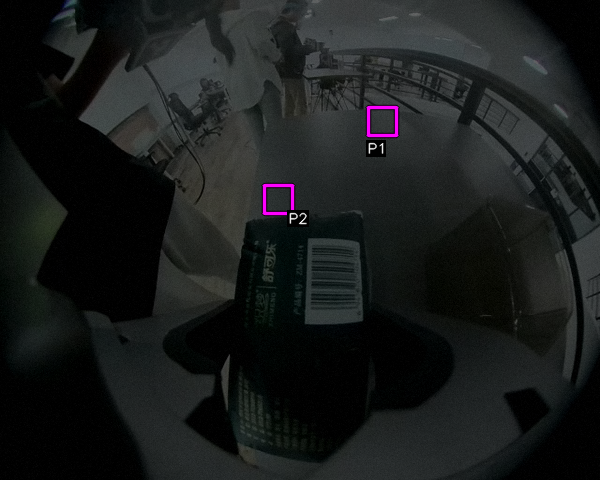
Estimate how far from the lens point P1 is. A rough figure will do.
301 mm.
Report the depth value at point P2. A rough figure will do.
218 mm.
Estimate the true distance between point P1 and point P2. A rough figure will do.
382 mm.
